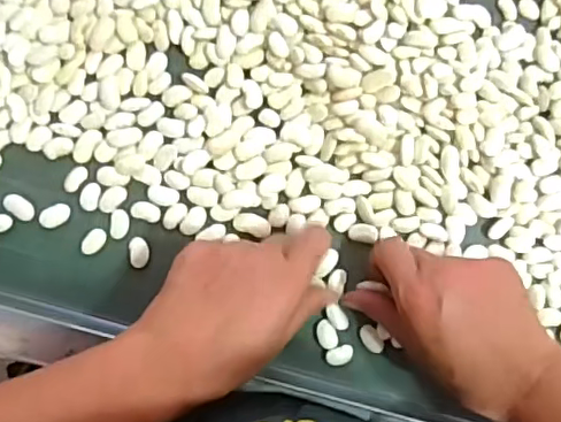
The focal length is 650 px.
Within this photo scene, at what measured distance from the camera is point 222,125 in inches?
17.73

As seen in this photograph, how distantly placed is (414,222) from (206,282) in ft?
0.535

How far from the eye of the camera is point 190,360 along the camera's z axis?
0.363 meters

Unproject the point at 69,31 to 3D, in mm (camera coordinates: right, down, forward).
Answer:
(-146, -124, 448)

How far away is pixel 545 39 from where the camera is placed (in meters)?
0.473

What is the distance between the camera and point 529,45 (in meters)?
0.469

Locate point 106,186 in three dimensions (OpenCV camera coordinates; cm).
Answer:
(-12.1, -1.7, 45.1)

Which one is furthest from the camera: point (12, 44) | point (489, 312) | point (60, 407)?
point (12, 44)

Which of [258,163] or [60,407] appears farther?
[258,163]

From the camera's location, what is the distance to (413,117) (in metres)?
0.457

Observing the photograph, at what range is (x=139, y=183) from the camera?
453 mm

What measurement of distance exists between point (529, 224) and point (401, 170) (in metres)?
0.101

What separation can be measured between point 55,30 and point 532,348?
370 mm

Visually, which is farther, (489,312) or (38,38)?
(38,38)

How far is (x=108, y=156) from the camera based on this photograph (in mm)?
451

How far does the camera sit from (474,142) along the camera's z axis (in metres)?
0.458

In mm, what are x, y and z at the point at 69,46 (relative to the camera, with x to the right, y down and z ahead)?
(-146, -114, 447)

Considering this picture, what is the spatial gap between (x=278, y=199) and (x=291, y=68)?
92 mm

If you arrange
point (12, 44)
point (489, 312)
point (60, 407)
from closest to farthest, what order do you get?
point (60, 407) → point (489, 312) → point (12, 44)

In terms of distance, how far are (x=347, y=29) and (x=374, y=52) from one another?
2.4cm

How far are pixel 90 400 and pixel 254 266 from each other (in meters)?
0.118

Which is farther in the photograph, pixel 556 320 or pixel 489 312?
pixel 556 320

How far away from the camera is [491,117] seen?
18.18 inches
